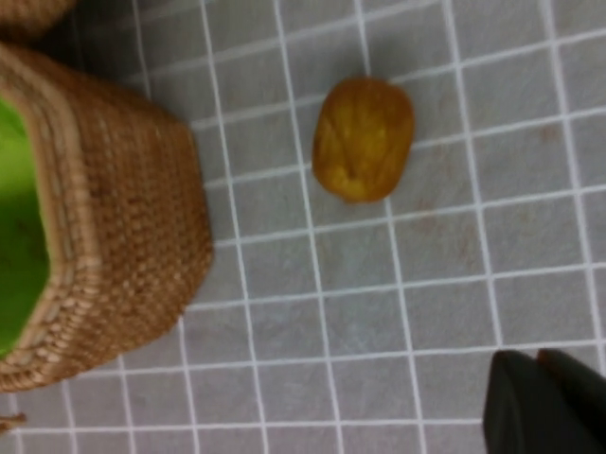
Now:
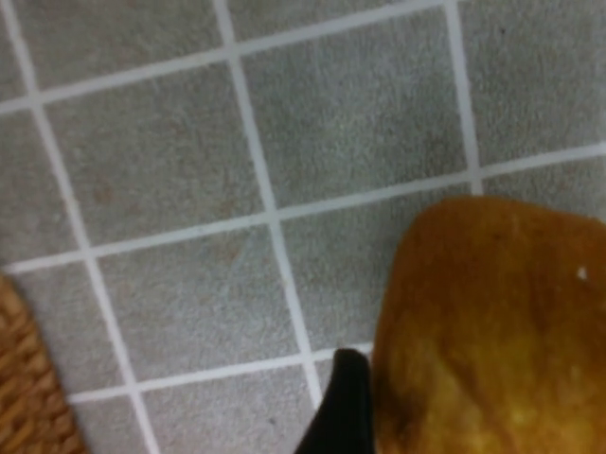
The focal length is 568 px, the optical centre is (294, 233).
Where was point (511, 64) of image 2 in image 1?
[380, 45]
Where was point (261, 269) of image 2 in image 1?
[261, 143]
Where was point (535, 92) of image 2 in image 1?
[391, 58]
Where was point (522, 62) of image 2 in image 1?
[385, 44]
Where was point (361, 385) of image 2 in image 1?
on the gripper
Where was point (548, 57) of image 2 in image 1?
[397, 41]
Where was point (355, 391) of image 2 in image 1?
on the gripper
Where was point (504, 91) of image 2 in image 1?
[377, 57]
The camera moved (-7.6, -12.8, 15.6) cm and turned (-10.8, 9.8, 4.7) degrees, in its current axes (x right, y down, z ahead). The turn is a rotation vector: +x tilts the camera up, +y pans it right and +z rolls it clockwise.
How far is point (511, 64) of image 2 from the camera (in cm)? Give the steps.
In image 1: (380, 45)
Lens distortion: small
Without the rotation = (380, 45) rotated by (10.8, -9.8, -4.7) degrees = (264, -84)
Disparity in x = 264 - 511 = -247 px
Pixels from centre = 264 - 294 = -30 px
Depth = (focal length * move right - pixels from centre * move ahead) / disparity = (568 * (-7.6) - (-30) * 15.6) / (-247) = (-4316.8 - (-468)) / (-247) = -3848.8 / (-247) = 15.6 cm
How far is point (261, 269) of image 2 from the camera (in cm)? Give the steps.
In image 1: (261, 143)
Lens distortion: small
Without the rotation = (261, 143) rotated by (10.8, -9.8, -4.7) degrees = (145, 32)
Disparity in y = 32 - 269 = -237 px
Pixels from centre = 32 - 233 = -201 px
Depth = (focal length * move down - pixels from centre * move ahead) / disparity = (568 * (-12.8) - (-201) * 15.6) / (-237) = (-7270.4 - (-3135.6)) / (-237) = -4134.8 / (-237) = 17.4 cm
